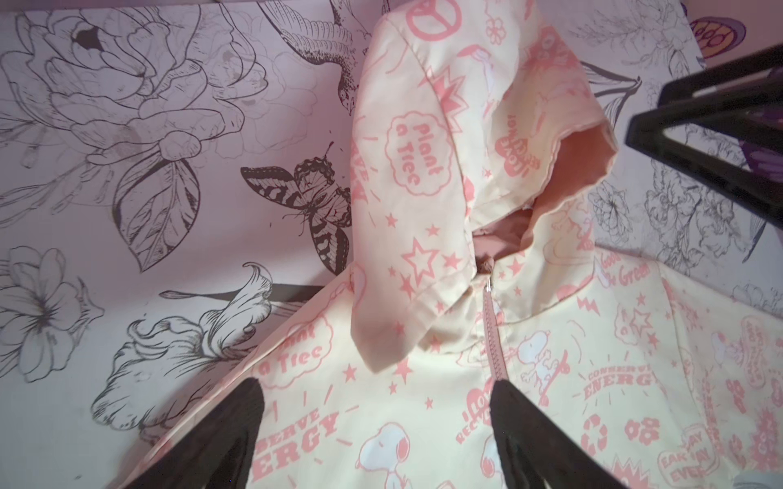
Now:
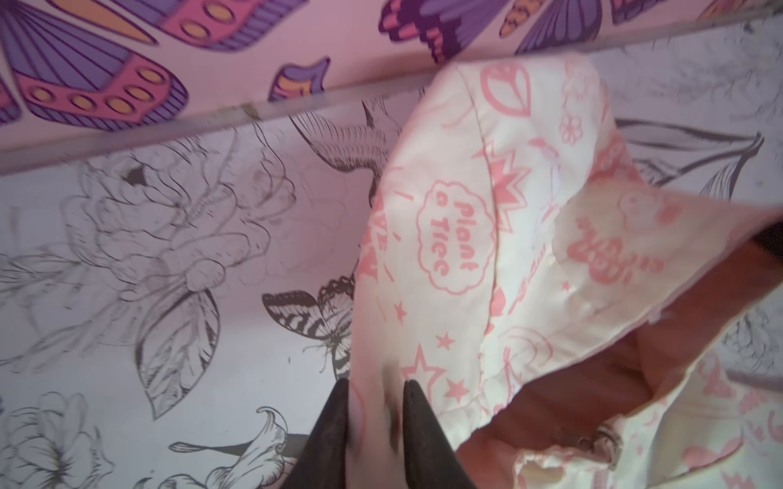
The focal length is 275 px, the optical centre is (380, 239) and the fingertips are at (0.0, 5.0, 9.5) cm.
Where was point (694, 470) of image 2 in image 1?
[562, 300]
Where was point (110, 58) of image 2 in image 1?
out of view
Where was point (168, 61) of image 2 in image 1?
out of view
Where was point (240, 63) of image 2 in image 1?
out of view
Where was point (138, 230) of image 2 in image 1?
[99, 96]
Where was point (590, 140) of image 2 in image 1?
[514, 37]
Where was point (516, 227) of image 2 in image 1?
[464, 127]
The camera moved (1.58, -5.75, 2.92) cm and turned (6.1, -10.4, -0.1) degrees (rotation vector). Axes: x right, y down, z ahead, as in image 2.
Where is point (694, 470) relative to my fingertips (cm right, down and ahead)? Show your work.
Match in image 1: (562, 300)
Lens distortion: small
Without the rotation = (562, 300) rotated by (-6.1, 10.4, 0.1) degrees = (653, 345)
Parallax in y = 345 − 470 = -125 px
Pixels from centre = 345 − 239 = 106 px
Depth = (focal length × move down − pixels from centre × move ahead) / parallax = (275 × (-5.75) − 106 × 2.92) / (-125) = (-1581.25 − 309.52) / (-125) = -1890.77 / (-125) = 15.1 cm
Right of the camera ≈ 17.4 cm
Down from the camera ≈ 11.9 cm
From the fingertips = (right, down, depth) − fingertips = (17.4, 11.9, 15.1) − (0.0, 5.0, 9.5) = (17.4, 6.9, 5.6) cm
Would the fingertips close on that exact spot? no
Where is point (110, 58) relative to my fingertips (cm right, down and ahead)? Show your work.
Match in image 1: out of view, so can't triangulate
Depth ≈ 16.5 cm
Right of the camera ≈ -16.3 cm
Down from the camera ≈ -10.3 cm
From the fingertips = (right, down, depth) − fingertips = (-16.3, -10.3, 16.5) − (0.0, 5.0, 9.5) = (-16.3, -15.3, 7.0) cm
Would the fingertips close on that exact spot? no
